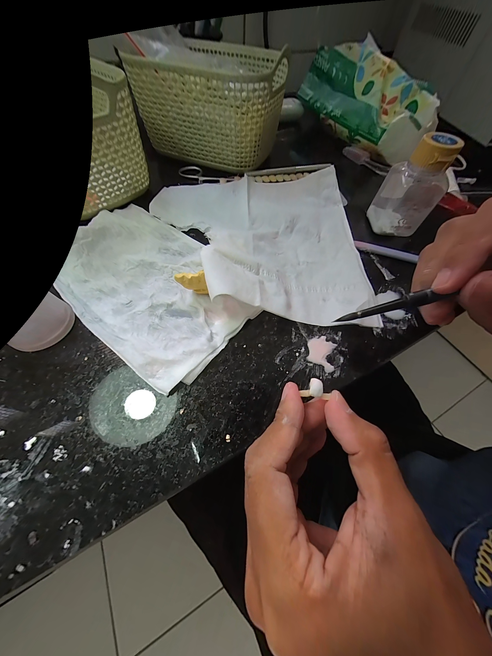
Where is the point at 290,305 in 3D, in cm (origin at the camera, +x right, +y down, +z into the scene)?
(3.3, -1.7, 15.6)

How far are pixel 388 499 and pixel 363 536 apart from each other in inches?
0.69

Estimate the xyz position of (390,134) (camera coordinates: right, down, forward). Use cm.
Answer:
(17.4, -23.3, 25.2)

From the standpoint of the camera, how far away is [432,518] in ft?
0.68

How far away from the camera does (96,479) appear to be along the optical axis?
4.19 inches

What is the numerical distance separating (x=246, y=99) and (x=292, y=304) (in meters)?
0.21

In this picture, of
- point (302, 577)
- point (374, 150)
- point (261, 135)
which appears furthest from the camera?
point (374, 150)

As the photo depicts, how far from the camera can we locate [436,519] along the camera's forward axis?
0.21 m

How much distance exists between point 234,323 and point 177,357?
0.04 m

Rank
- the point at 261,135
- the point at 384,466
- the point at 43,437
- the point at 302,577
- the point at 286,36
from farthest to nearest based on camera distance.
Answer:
the point at 286,36 → the point at 261,135 → the point at 43,437 → the point at 384,466 → the point at 302,577

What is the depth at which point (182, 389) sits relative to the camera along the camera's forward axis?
0.13 metres

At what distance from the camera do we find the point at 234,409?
4.98 inches

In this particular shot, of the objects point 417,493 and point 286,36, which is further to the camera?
point 286,36

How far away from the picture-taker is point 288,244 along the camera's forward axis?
0.654 ft

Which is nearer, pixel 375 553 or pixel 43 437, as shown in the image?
pixel 375 553

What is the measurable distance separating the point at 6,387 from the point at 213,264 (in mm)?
146

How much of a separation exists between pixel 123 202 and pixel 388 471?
0.30 meters

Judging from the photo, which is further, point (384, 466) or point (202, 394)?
point (202, 394)

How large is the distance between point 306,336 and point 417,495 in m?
0.24

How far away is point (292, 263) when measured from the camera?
0.610 ft

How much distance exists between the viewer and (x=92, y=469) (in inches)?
4.26

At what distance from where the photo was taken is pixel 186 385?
132 mm

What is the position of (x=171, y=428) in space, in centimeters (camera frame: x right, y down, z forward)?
(-4.2, 5.7, 12.0)
